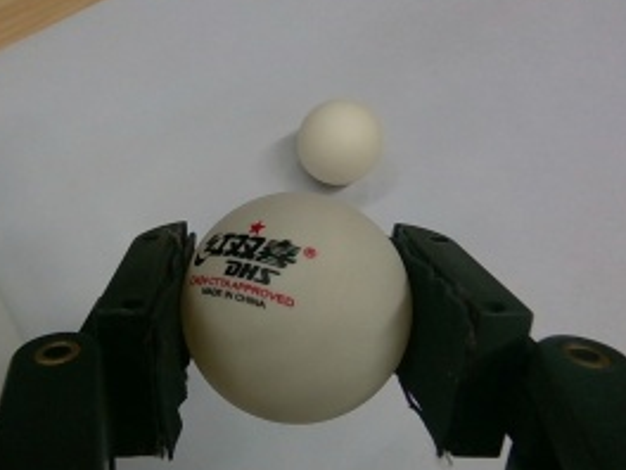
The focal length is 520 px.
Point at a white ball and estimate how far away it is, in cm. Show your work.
Position in the image: (340, 129)
Endpoints: (309, 172), (369, 111)
Span in the image = sqrt((369 - 309)^2 + (172 - 111)^2) = 86 px
True span ≈ 3.8 cm
Distance = focal length * true span / span in the image = 520 * 3.8 / 86 = 23.0 cm
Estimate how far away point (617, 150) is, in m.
0.27
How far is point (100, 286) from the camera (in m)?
0.24
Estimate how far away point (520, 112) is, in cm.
27.6
